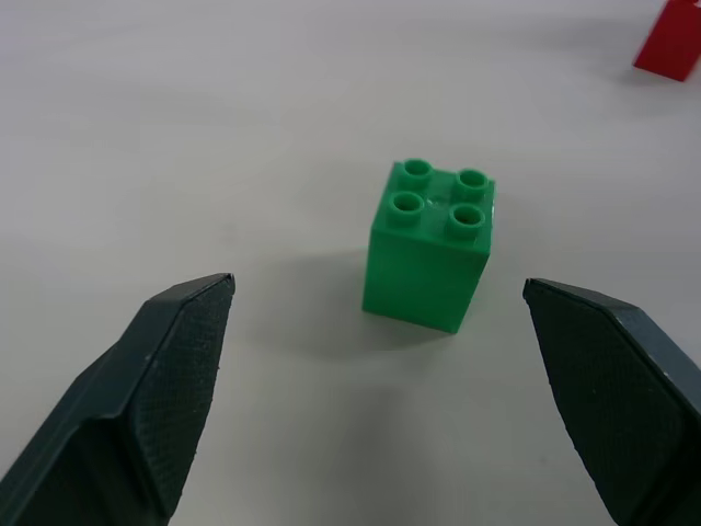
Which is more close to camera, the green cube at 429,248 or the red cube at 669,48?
green cube
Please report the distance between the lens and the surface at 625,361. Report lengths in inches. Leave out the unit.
2.6
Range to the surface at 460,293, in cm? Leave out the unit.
11.9
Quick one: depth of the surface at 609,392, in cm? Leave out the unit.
7.0
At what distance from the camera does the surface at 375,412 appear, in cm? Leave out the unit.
11.2
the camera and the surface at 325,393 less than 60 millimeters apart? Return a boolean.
false
